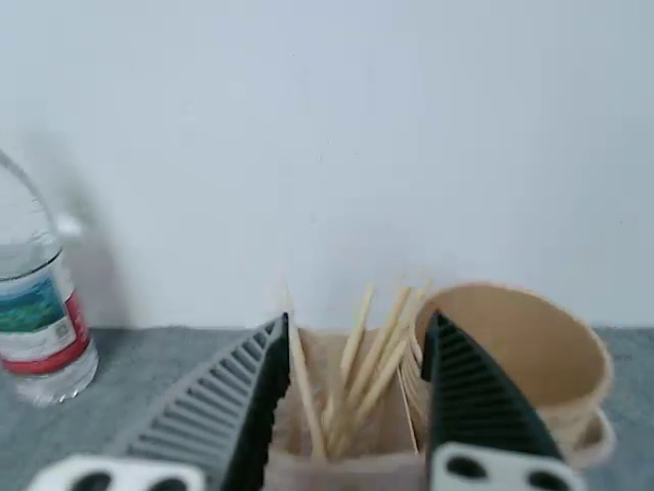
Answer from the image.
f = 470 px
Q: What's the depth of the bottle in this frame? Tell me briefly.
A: Somewhere near 336 mm.
